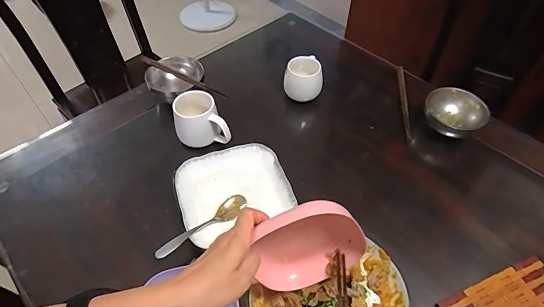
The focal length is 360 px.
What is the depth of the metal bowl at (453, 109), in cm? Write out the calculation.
Opposite edges: (423, 111), (490, 111)
Physical span across the view ≈ 14.5 cm
Span in the image = 490 − 423 = 67 px
Distance = focal length × physical span / span in the image = 360 × 14.5 / 67 = 77.9 cm
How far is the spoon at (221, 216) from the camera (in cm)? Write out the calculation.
Opposite edges: (158, 259), (244, 196)
Physical span across the view ≈ 17.9 cm
Span in the image = √((244 − 158)² + (259 − 196)²) = 107 px
Distance = focal length × physical span / span in the image = 360 × 17.9 / 107 = 60.2 cm
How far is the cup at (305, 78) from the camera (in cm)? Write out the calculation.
Opposite edges: (303, 55), (303, 102)
Physical span across the view ≈ 10.8 cm
Span in the image = 102 − 55 = 47 px
Distance = focal length × physical span / span in the image = 360 × 10.8 / 47 = 82.7 cm
